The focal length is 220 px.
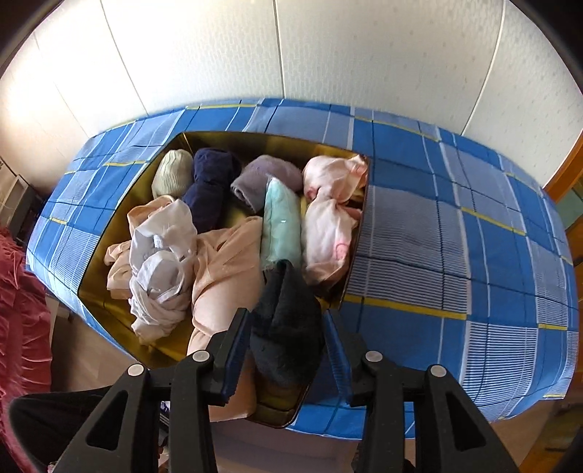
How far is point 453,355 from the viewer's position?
0.16 meters

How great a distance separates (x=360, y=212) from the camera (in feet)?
0.66

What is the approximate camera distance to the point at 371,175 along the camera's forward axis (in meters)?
0.25

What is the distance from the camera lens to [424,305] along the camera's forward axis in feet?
0.61

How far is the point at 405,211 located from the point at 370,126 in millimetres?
165

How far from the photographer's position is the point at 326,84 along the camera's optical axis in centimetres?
30.0

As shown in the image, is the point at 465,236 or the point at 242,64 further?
the point at 242,64

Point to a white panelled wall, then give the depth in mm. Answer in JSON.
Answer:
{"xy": [292, 55], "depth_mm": 260}

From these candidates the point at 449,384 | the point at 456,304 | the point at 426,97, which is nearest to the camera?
the point at 449,384

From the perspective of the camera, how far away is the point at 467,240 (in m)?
0.21

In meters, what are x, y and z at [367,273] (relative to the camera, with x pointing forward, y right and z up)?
(0.207, 0.077, -0.024)

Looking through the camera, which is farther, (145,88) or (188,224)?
(145,88)

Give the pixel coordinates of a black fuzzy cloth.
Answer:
(284, 349)

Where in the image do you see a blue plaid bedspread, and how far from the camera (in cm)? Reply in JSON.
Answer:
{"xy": [456, 255], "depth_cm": 20.3}

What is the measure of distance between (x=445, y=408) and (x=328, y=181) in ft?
0.69

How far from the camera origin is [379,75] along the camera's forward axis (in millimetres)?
253

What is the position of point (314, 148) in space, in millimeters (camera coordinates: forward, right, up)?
(248, 32, 119)

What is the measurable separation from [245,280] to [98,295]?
19.8 centimetres

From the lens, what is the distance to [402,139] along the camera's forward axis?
0.28 m

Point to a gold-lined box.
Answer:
(255,144)

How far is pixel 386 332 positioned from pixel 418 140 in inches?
11.44
